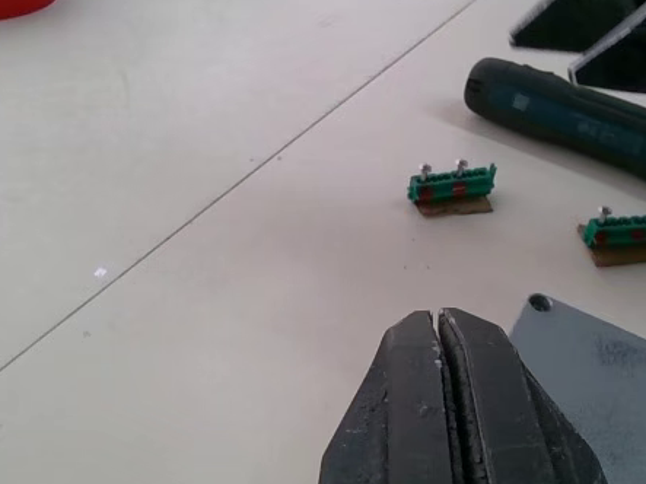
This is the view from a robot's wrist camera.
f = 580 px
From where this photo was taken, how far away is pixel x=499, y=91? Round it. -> I'd say 33 centimeters.
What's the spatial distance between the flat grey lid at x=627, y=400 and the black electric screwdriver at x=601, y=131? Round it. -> Looks like 20 centimeters.
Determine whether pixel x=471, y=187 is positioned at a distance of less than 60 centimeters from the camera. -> Yes.
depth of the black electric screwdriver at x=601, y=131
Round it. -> Close to 31 centimeters.
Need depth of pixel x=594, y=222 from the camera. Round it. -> 27 centimeters.
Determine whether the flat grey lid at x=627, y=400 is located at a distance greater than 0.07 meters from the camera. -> Yes.
